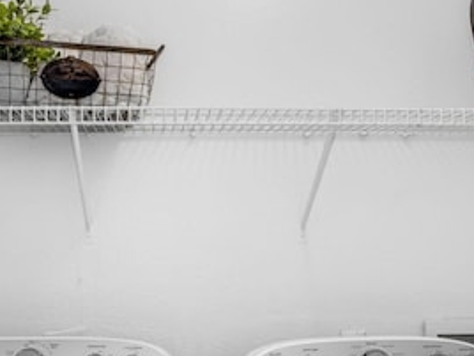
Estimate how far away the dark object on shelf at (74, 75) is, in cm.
131.4
